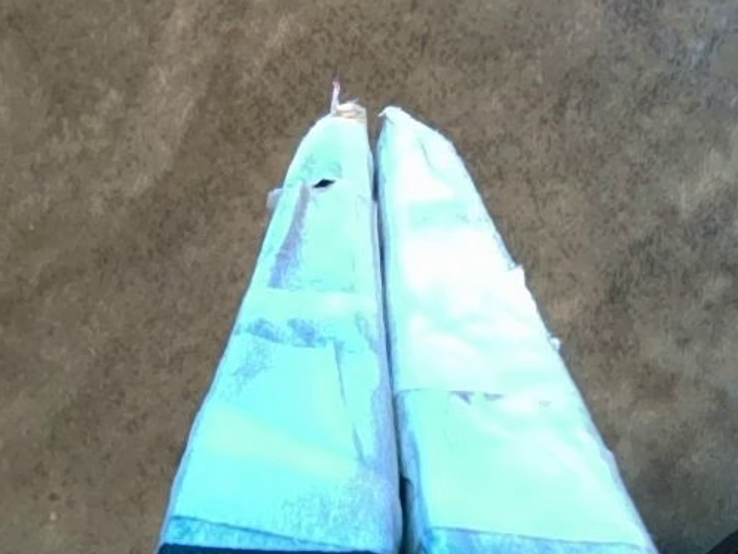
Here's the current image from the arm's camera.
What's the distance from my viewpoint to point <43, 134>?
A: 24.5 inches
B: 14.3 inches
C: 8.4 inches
A

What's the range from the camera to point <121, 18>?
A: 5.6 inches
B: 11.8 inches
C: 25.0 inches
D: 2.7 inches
C

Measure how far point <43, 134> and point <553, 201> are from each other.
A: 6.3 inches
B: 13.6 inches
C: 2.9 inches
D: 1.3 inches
B

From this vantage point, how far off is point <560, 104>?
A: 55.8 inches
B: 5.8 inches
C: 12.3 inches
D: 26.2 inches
D

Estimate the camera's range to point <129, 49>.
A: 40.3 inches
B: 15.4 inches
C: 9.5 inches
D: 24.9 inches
D

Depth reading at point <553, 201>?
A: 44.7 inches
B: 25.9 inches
B

